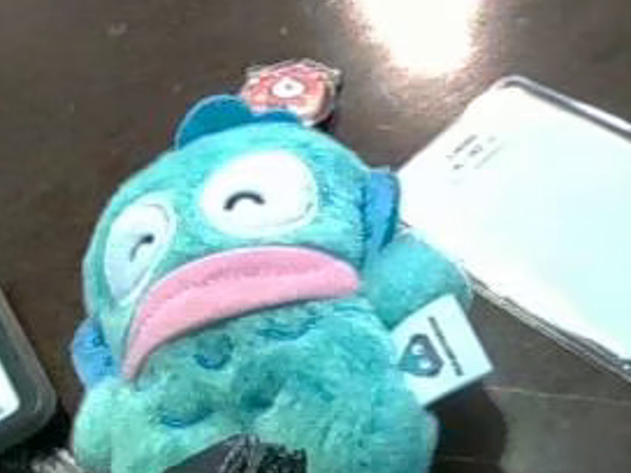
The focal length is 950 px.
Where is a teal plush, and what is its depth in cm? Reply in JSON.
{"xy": [256, 321], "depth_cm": 17.5}
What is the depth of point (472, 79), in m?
0.266
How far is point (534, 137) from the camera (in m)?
0.250
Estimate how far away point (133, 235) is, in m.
0.196
